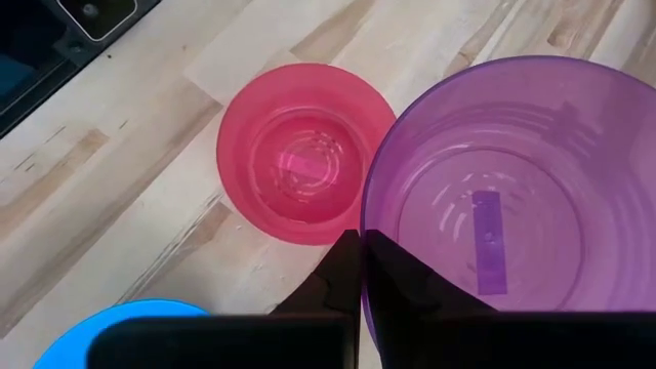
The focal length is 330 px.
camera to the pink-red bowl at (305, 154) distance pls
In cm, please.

Approx. 25.1 cm.

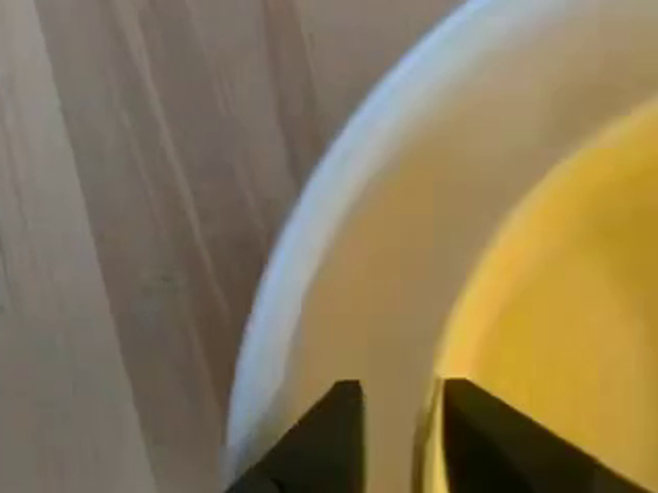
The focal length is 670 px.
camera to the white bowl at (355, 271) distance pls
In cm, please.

Approx. 9.3 cm.

